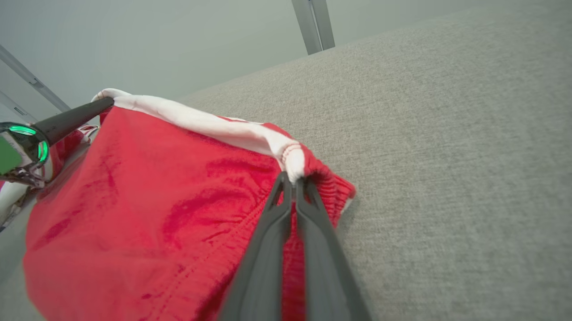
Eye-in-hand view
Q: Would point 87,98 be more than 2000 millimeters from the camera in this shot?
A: No
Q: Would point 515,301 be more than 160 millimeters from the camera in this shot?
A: No
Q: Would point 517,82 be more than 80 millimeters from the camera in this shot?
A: Yes
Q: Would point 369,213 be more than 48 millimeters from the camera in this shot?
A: Yes
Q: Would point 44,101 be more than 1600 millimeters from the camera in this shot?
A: No
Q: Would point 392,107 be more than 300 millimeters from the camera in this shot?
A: No
